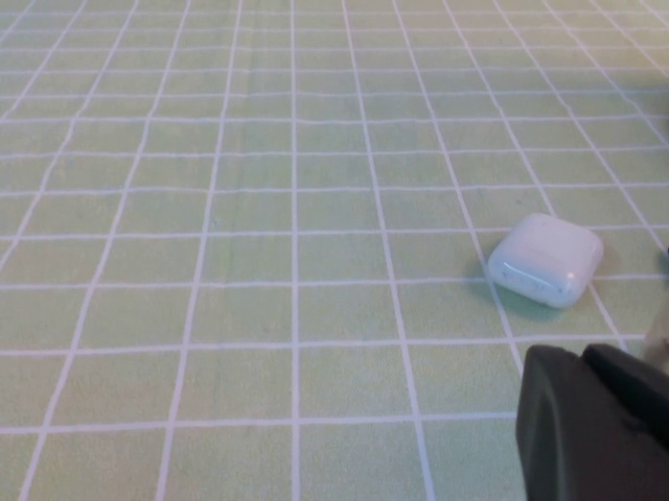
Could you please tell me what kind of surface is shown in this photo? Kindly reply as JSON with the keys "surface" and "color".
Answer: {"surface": "flat surface with a grid of pale lines", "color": "light green"}
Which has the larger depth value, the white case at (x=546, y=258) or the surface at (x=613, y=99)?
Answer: surface at (x=613, y=99)
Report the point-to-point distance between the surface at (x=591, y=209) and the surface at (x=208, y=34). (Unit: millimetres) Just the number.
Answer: 339
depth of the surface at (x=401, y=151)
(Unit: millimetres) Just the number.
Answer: 398
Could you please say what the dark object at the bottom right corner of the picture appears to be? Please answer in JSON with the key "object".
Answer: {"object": "gripper fingers"}
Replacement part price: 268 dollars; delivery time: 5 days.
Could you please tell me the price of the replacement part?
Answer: 268 dollars
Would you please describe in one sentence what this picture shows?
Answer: A small, rounded white case-like object rests on a pale green surface marked with a grid of light lines, with dark gripper fingers reaching in at the lower right.
